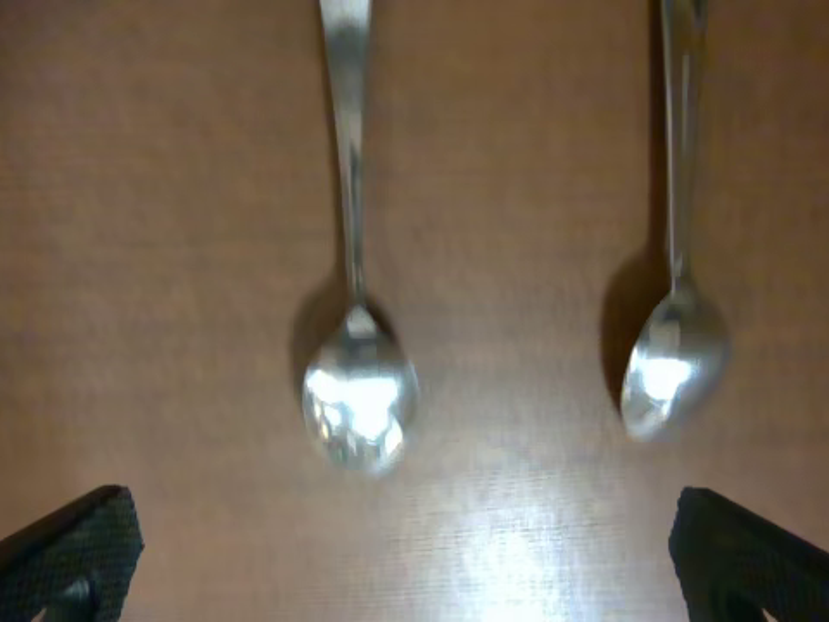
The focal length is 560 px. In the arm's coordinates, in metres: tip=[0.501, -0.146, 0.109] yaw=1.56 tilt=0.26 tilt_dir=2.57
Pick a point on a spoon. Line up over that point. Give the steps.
Spoon: pixel (360, 387)
Where the gripper would land: (358, 344)
Gap right in the image ≈ 0.000 m
Gap up in the image ≈ -0.017 m
Image right, in the arm's axes = (cos(yaw), sin(yaw)) = (cos(1.56), sin(1.56)) = (0.011, 1.000)
Image up, in the arm's axes = (-sin(yaw), cos(yaw)) = (-1.000, 0.011)
Move = gap right * image right + gap up * image up = 0.000 * (0.011, 1.000) + (-0.017) * (-1.000, 0.011) = (0.017, 0.000) m
Target = tip + move = (0.501, -0.146) + (0.017, 0.000) = (0.518, -0.146) m
Length of the move = sqrt(0.017^2 + 0.000^2) = 0.017 m
Lined up before the move (within 0.02 m)? 0.017 < 0.02, so yes
